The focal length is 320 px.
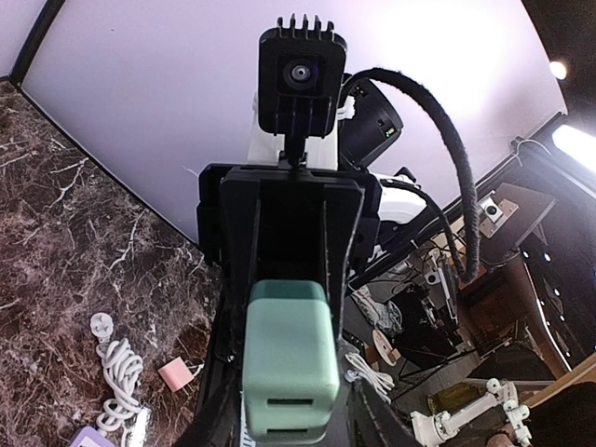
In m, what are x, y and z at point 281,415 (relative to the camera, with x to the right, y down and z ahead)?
(-0.002, 0.055, 0.081)

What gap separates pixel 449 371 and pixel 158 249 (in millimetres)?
4177

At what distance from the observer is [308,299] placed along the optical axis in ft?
0.330

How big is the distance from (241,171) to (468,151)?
67.5 centimetres

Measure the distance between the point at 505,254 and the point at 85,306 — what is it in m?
0.782

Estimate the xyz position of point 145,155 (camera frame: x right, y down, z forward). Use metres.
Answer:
(-0.327, -0.155, 0.663)

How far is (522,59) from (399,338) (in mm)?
3354

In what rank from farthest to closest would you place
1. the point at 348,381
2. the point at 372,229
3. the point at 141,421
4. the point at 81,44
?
the point at 348,381 > the point at 81,44 > the point at 141,421 > the point at 372,229

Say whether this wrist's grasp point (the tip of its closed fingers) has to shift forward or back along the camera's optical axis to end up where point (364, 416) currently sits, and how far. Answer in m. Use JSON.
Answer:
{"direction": "back", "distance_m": 0.023}

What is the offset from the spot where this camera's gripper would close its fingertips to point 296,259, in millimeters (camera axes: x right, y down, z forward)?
(1, -35, 84)

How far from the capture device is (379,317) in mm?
3209

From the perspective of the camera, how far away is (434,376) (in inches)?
129.43

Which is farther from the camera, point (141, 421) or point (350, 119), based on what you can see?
point (141, 421)

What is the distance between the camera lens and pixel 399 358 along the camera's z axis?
3.158 m

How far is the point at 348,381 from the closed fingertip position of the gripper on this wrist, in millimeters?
816

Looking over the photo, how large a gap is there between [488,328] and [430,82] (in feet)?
14.255

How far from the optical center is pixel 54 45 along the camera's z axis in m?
0.516

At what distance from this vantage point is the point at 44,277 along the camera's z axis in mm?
366

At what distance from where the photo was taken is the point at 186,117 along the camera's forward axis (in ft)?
2.048

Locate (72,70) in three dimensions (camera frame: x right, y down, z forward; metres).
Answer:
(-0.495, -0.350, 0.550)

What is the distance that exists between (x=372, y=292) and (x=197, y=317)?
3.152 m

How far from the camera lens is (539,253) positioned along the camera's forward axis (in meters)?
4.587

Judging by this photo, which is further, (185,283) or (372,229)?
(185,283)

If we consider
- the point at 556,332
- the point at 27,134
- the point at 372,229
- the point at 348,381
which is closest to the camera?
the point at 372,229

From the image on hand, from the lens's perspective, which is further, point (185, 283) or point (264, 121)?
point (185, 283)

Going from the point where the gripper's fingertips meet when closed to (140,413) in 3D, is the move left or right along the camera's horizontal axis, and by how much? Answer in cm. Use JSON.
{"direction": "left", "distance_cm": 21.3}

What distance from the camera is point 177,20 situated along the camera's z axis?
0.519 metres
